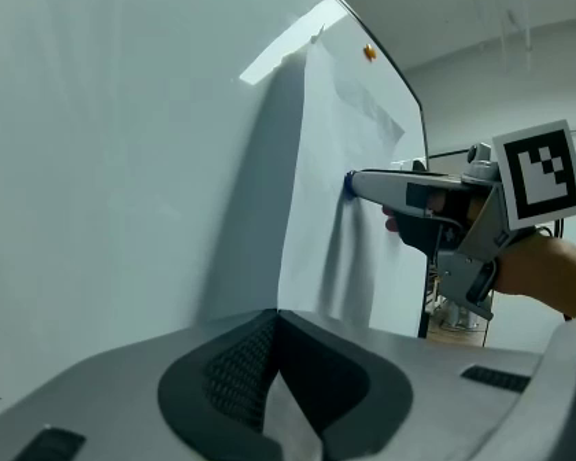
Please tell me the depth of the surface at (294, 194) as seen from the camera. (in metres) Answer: 0.161 m, roughly.
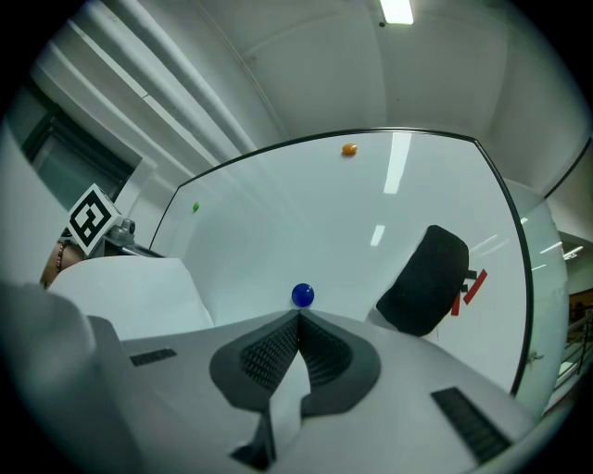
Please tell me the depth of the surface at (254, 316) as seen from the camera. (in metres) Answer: 0.181 m, roughly.
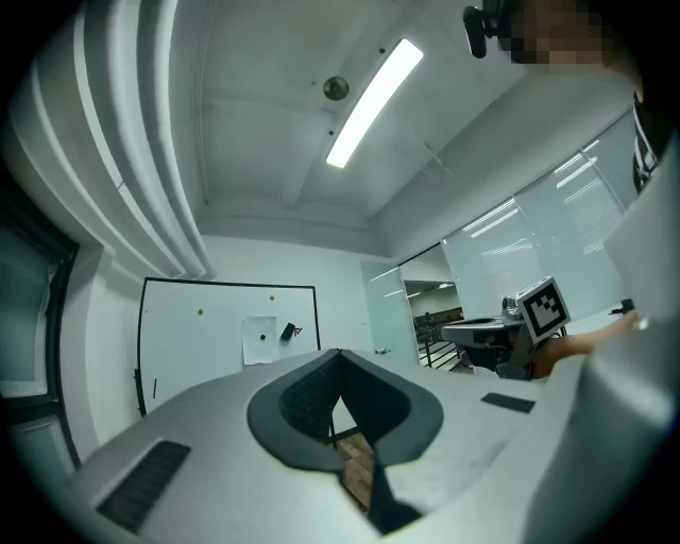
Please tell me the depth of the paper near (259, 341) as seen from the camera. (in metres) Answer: 0.900 m, roughly.
